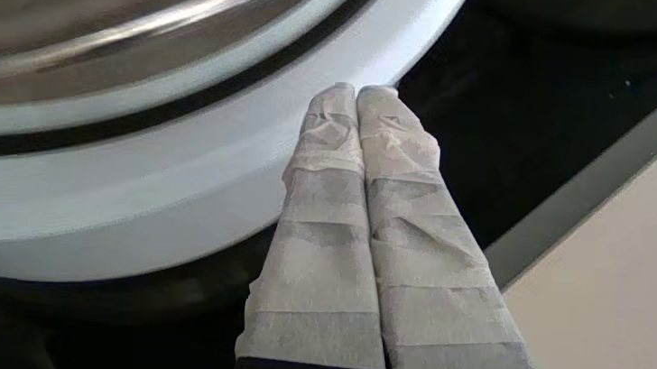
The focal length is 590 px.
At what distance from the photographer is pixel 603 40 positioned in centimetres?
34.6

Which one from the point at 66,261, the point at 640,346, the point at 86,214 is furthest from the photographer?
the point at 640,346

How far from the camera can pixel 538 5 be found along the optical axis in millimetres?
354

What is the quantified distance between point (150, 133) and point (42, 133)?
29mm

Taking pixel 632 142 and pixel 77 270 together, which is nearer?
pixel 77 270

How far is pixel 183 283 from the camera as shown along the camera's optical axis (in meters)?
0.273

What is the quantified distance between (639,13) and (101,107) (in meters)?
0.333

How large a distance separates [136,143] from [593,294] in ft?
0.778

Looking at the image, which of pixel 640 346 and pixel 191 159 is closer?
pixel 191 159

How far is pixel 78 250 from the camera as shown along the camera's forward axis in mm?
211

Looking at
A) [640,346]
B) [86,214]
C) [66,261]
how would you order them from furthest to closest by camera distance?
[640,346] → [66,261] → [86,214]

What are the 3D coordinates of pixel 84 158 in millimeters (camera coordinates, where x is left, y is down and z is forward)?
(64, -7, 152)

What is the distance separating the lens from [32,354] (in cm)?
25.8

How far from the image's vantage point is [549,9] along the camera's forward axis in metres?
0.353

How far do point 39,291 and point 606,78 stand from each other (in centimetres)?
31.9

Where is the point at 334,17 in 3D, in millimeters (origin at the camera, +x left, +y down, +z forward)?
(-2, -51, 178)

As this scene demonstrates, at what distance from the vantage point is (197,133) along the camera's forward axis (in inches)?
6.20

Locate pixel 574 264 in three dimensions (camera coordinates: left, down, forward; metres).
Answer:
(-0.123, 0.040, 0.299)

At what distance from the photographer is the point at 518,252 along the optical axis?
0.973 feet

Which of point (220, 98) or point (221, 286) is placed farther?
point (221, 286)

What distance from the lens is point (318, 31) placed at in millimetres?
175

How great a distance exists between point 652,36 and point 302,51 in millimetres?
276

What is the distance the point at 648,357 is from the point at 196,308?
0.213 metres
